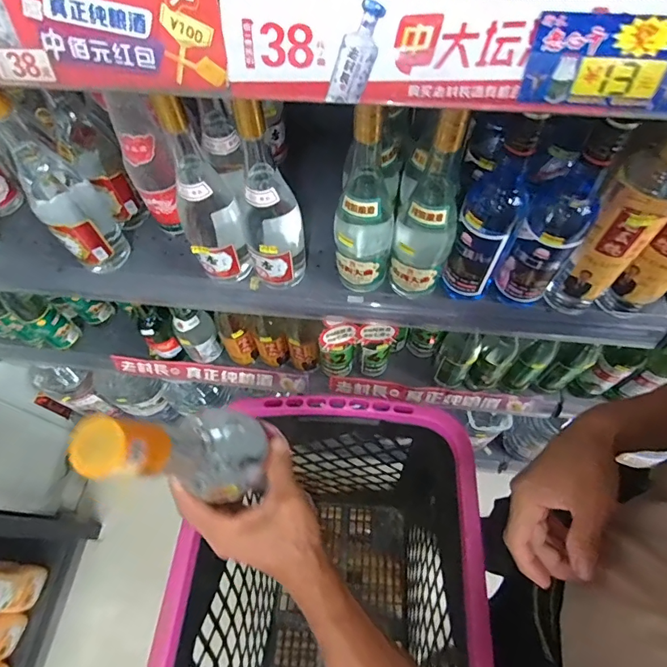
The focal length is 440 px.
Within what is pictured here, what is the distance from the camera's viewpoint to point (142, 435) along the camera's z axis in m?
0.228

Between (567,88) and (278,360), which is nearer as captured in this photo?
(567,88)

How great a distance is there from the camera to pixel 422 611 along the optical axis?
70.8cm

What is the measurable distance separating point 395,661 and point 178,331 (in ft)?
2.225

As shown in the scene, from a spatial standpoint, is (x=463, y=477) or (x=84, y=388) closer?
(x=463, y=477)

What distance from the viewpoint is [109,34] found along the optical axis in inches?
11.93

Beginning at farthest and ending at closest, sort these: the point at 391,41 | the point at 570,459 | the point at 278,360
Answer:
the point at 278,360 > the point at 570,459 > the point at 391,41

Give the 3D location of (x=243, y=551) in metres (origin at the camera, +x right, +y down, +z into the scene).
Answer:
(-0.071, 0.172, 0.347)

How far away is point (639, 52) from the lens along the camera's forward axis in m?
0.276

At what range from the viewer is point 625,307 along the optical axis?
553 millimetres

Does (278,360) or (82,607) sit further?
(82,607)

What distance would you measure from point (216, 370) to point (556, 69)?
76.5cm

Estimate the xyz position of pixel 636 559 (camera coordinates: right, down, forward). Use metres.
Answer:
(0.212, 0.158, 0.308)

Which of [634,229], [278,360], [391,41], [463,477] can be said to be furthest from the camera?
[278,360]

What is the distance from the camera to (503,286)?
55.8 centimetres

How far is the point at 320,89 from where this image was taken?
12.42 inches

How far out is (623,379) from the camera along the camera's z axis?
76.2 cm

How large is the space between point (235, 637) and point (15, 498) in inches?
31.60

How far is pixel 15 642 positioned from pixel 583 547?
1254 mm

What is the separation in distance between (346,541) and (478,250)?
769 mm

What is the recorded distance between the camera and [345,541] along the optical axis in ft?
3.265

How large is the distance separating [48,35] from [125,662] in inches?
55.05

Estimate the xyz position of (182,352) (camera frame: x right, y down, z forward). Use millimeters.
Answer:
(-299, 38, 874)
